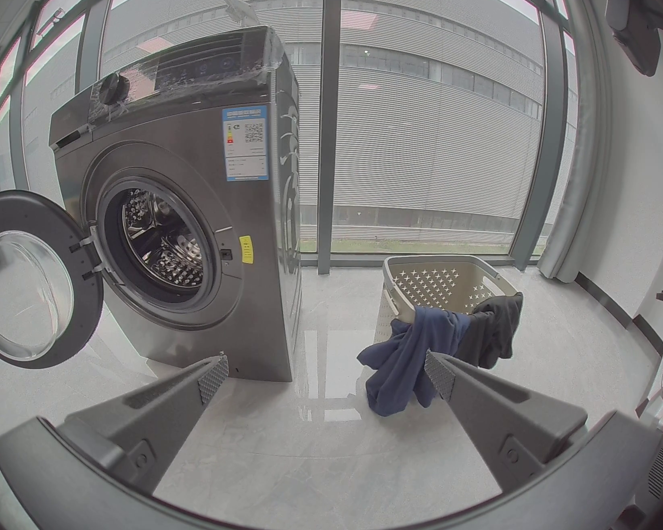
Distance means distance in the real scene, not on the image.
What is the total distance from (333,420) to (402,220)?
42.22 inches

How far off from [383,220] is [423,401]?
951 millimetres

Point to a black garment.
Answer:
(497, 327)

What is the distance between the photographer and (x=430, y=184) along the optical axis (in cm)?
109.9

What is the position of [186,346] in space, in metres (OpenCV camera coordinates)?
(-0.420, 0.244, 0.513)

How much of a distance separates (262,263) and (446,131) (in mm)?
1202

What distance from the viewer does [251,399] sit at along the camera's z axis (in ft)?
1.83

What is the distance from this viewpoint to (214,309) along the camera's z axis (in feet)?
1.45

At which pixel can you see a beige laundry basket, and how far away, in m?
(436, 274), 0.684 m

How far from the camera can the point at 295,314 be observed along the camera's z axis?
27.23 inches

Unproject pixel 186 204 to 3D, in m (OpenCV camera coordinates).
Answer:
(-0.260, -0.107, 0.317)

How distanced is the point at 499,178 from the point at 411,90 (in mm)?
814

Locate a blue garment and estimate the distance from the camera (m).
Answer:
[404,347], 0.445 m

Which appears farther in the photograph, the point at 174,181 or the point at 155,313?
the point at 155,313

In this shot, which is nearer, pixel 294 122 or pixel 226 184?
pixel 226 184

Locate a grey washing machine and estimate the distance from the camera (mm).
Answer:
[192, 209], 323 mm

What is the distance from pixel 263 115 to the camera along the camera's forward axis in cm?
24.6

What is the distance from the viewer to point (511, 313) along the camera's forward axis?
0.43 m

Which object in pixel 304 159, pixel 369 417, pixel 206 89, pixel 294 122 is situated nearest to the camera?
pixel 206 89

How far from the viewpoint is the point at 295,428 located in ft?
1.63

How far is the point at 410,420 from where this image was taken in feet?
1.72
